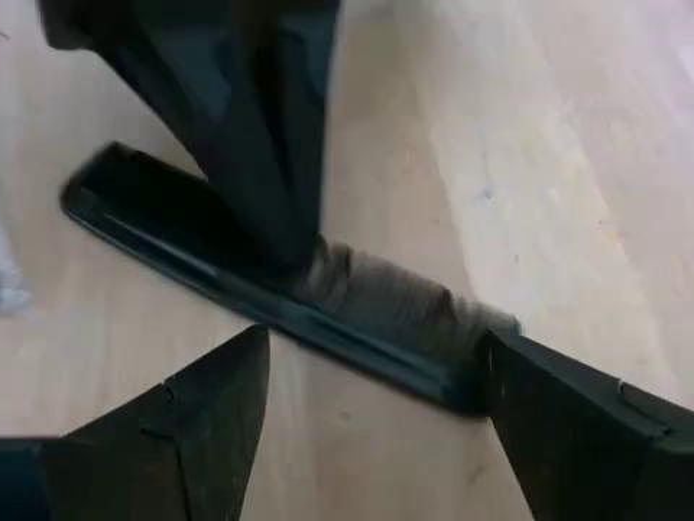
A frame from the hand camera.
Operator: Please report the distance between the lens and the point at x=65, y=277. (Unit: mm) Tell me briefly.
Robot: 117 mm or so.
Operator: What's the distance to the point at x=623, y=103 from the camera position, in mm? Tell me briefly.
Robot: 157 mm, roughly.
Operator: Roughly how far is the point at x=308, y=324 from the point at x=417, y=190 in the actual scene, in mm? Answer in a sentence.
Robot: I get 51 mm.
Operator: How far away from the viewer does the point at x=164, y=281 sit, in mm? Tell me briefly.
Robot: Depth: 119 mm.
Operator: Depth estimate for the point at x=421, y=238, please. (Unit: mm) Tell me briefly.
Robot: 131 mm, roughly.
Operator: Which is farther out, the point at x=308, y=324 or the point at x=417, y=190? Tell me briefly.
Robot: the point at x=417, y=190
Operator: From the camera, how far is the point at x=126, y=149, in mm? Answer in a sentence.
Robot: I'd say 132 mm.
